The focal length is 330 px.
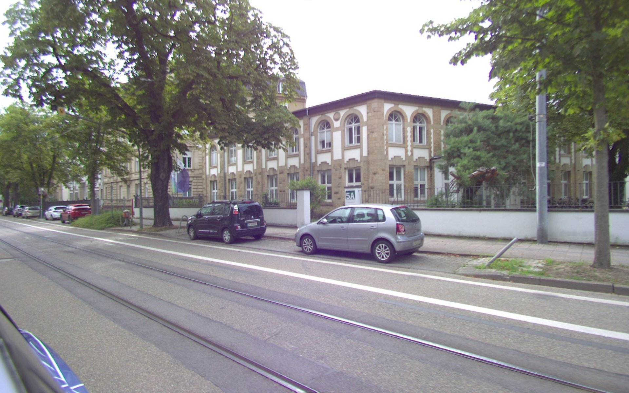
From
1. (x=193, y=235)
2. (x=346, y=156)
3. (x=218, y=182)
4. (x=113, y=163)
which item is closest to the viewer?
(x=193, y=235)

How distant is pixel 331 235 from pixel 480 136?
10261 millimetres

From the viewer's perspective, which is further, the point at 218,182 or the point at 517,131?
the point at 218,182

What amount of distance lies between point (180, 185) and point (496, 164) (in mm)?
23059

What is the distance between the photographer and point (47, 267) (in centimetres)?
789

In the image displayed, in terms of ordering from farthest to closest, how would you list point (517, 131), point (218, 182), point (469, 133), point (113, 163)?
point (218, 182) > point (113, 163) > point (469, 133) > point (517, 131)

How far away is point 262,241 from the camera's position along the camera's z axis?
495 inches

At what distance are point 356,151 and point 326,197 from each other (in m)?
5.73

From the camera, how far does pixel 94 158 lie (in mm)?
24960

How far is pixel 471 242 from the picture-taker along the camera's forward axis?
34.0 ft

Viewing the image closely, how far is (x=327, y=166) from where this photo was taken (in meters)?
23.0

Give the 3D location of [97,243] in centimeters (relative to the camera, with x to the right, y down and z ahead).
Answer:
(-832, 183, 1279)

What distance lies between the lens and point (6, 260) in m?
8.99

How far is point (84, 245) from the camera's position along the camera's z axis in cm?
1218

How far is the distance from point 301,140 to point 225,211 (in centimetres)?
1325

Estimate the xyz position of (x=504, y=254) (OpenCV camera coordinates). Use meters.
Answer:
(4.88, 1.45, 8.19)

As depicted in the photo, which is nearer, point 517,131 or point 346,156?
point 517,131

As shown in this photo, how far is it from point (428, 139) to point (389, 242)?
634 inches

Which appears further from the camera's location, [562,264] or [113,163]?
[113,163]

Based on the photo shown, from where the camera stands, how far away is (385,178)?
2068 centimetres

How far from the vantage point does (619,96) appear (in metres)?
6.23

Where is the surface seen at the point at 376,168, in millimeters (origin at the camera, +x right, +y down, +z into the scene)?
(4158, -1616, 20442)

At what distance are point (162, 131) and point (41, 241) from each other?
6.85 metres
